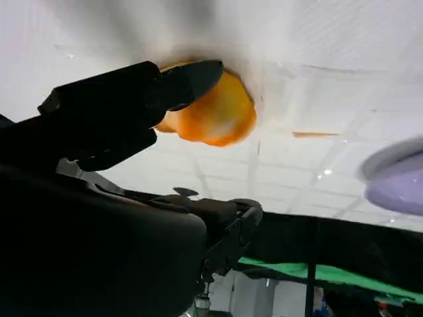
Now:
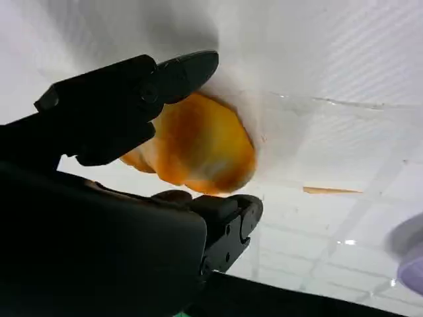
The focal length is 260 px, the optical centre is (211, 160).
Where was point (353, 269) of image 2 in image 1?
[332, 193]
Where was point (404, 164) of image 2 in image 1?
[373, 111]
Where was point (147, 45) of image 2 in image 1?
[160, 26]
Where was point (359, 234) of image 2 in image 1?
[337, 166]
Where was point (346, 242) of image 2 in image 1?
[324, 172]
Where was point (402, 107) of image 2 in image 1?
[371, 71]
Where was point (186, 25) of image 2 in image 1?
[196, 10]
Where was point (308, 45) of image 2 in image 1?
[300, 26]
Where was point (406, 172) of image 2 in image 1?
[374, 117]
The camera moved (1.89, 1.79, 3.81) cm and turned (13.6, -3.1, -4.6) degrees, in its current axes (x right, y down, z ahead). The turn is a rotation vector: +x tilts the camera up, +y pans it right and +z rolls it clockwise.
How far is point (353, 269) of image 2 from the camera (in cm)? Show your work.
Match in image 1: (332, 193)
Lens distortion: small
With the camera's turn undone = (332, 193) rotated by (-13.6, 3.1, 4.6) degrees = (353, 272)
Parallax in y = 272 - 269 = 3 px, too small to triangulate
Depth ≈ 32.3 cm
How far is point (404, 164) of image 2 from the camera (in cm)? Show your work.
Match in image 1: (373, 111)
Lens distortion: small
With the camera's turn undone = (373, 111) rotated by (-13.6, 3.1, 4.6) degrees = (392, 187)
Parallax in y = 187 - 164 = 23 px
Pixels from centre = 187 - 160 = 27 px
Depth = (focal length · move down - pixels from centre · move ahead) / parallax = (260 · 1.79 - 27 · 3.81) / 23 = (465.4 - 102.87) / 23 = 362.53 / 23 = 15.8 cm
